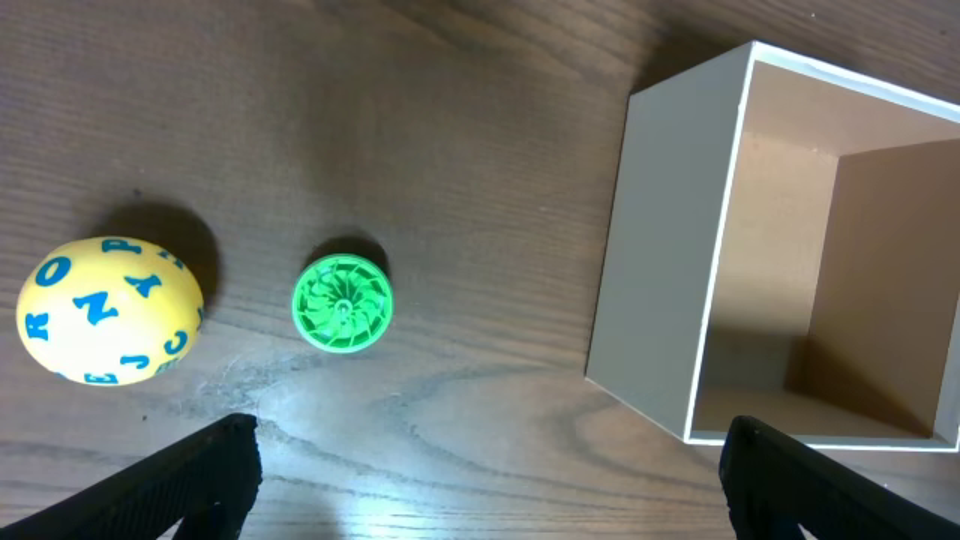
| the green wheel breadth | 0.051 m. |
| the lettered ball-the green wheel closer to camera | The lettered ball. |
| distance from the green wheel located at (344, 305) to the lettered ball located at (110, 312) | 0.097 m. |
